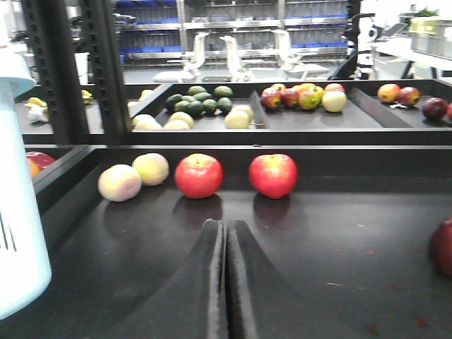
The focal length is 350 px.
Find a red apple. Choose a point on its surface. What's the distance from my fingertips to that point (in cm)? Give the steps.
Where the fingertips would meet: pixel (223, 245), depth: about 12.0 cm
Red apple: pixel (273, 172), depth: about 69.7 cm
Ahead = object depth - fingertip depth = 69.7 - 12.0 = 57.7 cm
Right of the fingertips: about 10.0 cm
Down from the fingertips: about -0.2 cm
Distance = sqrt(ahead^2 + right^2 + down^2) = sqrt(57.7^2 + 10.0^2 + (-0.2)^2) = 58.6 cm
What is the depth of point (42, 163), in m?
0.815
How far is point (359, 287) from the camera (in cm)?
48.7
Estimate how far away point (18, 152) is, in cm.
32.3
